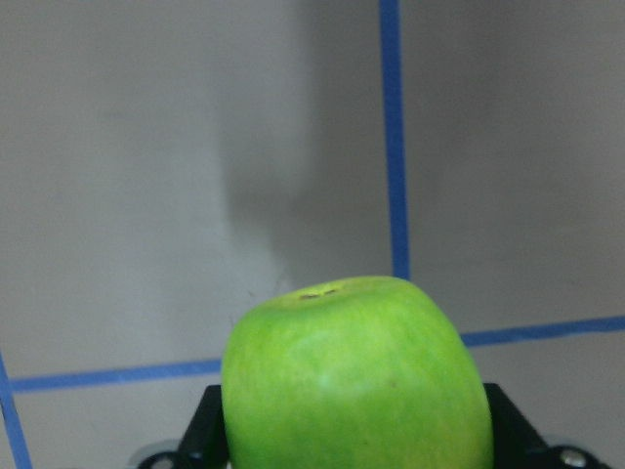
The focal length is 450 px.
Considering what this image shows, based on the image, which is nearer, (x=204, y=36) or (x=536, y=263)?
(x=204, y=36)

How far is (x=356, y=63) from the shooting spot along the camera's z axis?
22.3 cm

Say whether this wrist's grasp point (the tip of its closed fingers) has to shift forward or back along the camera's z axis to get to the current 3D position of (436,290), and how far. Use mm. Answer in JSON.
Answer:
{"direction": "forward", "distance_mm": 89}

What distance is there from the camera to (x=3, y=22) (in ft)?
0.70

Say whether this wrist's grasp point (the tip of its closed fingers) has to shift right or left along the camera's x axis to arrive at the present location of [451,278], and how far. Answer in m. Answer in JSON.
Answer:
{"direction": "right", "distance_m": 0.062}

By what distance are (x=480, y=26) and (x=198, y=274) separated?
7.57 inches

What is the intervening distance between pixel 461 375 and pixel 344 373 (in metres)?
0.04

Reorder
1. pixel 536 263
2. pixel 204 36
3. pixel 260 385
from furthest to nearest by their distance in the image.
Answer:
1. pixel 536 263
2. pixel 204 36
3. pixel 260 385

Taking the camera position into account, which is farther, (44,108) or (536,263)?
(536,263)

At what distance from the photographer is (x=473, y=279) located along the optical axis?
24.8 cm

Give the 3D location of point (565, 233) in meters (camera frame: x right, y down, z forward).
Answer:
(0.135, -0.002, 0.243)

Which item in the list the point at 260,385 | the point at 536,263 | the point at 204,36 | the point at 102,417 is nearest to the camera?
the point at 260,385

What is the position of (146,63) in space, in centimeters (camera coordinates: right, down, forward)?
(-8.3, -8.6, 22.5)

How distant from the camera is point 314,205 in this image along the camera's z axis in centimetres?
23.7

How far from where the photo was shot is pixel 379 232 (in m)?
0.24

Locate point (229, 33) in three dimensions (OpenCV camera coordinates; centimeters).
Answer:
(-4.1, -9.8, 22.0)

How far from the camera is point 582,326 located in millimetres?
256

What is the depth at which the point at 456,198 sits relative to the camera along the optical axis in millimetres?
238

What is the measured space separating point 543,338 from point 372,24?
19.3cm

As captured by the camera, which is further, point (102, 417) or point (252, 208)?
point (102, 417)

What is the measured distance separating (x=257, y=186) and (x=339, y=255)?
0.06 m

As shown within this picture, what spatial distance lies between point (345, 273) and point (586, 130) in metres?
0.14

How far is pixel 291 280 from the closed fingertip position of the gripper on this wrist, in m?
0.10

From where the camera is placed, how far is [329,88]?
0.23 metres

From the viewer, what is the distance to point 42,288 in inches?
9.81

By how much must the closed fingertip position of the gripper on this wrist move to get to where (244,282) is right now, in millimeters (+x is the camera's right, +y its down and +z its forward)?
(-51, -32, 90)

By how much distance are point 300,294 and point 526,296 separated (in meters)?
0.15
